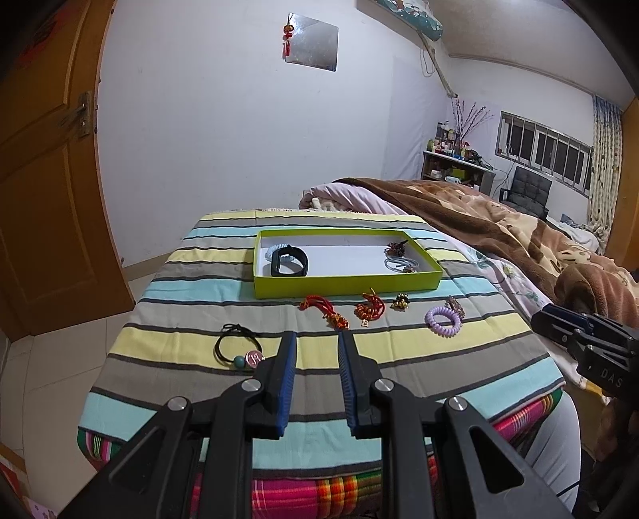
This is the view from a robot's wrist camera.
Tell me which of the striped cloth at <174, 379> and point <264, 474> is more distant from the lens.

striped cloth at <174, 379>

Which is farther out, point <427, 96> or the green tray at <348, 286>?

point <427, 96>

What's the z-distance of point <161, 275> from the camera? Measure in mm.

333

What's the z-distance of point <433, 254> from the camera? Measure in mm.

448

